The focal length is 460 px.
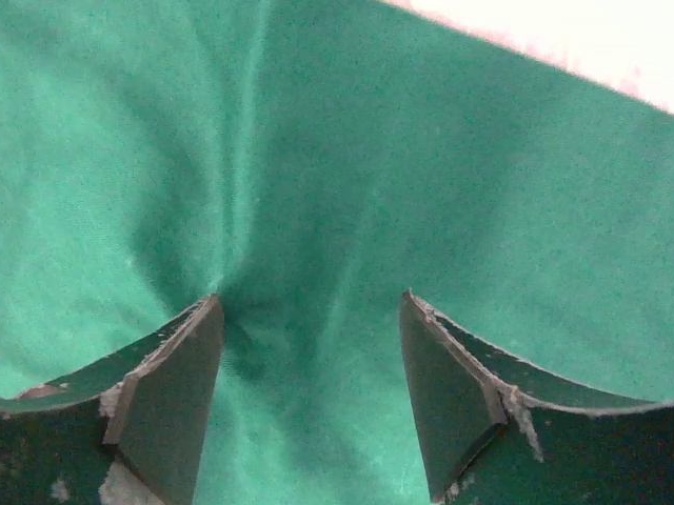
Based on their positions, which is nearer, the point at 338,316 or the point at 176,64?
the point at 176,64

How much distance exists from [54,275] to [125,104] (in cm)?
6.0

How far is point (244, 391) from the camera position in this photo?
0.533 feet

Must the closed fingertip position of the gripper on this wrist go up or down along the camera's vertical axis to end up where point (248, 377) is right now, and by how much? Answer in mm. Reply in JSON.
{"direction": "down", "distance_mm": 27}

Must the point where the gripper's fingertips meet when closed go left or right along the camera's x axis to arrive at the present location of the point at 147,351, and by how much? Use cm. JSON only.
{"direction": "left", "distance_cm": 3.1}

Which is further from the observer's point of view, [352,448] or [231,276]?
[352,448]

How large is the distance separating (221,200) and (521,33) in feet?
0.354

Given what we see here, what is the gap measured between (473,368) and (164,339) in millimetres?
67

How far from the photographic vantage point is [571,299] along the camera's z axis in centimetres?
17.1

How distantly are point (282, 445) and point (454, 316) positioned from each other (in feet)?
0.263

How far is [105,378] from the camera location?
0.260 feet

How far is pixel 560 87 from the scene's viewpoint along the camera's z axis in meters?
0.150

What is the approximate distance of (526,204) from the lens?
0.521 ft

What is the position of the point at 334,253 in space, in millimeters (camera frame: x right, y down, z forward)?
(-1, 0, 154)

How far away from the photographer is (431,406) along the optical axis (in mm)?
112

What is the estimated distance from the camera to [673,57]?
0.501 feet

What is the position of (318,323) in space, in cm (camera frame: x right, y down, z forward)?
(-0.7, 2.5, 16.0)

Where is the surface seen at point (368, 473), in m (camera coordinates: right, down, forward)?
(0.012, 0.087, 0.178)

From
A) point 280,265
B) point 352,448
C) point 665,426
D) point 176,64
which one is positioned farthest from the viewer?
point 352,448

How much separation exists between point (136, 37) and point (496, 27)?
109 millimetres

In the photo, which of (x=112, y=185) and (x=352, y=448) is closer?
(x=112, y=185)

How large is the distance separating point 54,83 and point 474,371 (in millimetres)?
138

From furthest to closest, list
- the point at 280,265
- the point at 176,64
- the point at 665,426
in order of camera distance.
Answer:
the point at 280,265
the point at 176,64
the point at 665,426

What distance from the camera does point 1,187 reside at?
135mm

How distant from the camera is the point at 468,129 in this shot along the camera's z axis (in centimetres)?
15.0

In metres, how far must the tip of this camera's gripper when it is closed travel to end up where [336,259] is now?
0.018

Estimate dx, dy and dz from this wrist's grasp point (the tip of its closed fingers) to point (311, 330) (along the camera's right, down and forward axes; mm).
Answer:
(0, 10, 11)
